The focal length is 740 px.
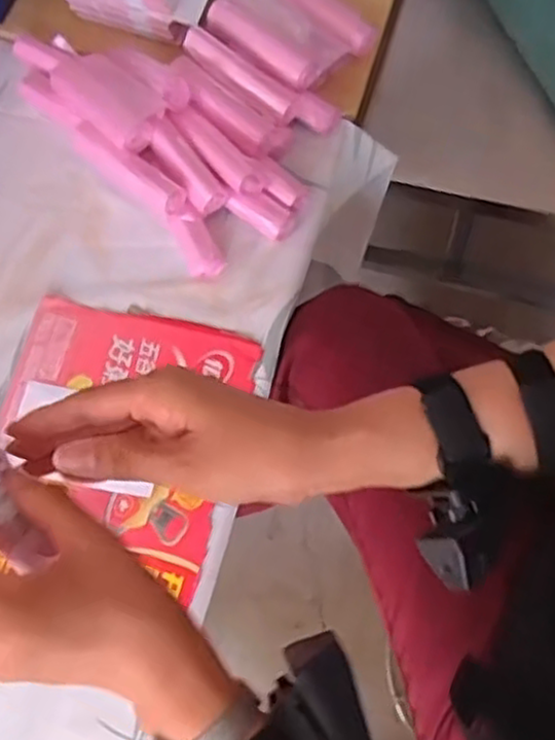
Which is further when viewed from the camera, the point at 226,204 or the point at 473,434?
the point at 226,204

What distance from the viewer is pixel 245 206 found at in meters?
0.68

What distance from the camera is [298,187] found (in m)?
0.68

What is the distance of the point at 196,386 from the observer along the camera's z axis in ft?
1.19

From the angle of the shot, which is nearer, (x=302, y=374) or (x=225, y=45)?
(x=302, y=374)

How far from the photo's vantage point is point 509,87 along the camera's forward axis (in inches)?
30.27

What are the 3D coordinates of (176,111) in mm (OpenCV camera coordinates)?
(-92, -233, 686)

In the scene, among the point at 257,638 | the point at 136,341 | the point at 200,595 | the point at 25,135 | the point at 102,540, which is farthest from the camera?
the point at 257,638

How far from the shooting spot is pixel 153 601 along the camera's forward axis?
1.123ft

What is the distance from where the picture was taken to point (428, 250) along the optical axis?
989 mm

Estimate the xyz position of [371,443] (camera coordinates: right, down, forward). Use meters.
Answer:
(0.045, 0.036, 0.356)

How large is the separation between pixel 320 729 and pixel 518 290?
75.6 centimetres

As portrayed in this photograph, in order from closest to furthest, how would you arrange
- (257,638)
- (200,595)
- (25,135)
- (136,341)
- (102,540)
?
(102,540) < (200,595) < (136,341) < (25,135) < (257,638)

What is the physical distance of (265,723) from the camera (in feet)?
1.12

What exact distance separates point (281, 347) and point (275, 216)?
119mm

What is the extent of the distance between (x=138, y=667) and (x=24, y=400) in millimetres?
376

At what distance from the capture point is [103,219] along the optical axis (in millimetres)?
713

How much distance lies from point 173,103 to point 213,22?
113 millimetres

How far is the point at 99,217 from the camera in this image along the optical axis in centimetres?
71.4

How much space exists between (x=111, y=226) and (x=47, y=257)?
67 mm

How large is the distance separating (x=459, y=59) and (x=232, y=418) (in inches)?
23.05

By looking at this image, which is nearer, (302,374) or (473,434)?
(473,434)

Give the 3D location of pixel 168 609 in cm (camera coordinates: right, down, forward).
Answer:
(-5.2, 11.3, 34.5)
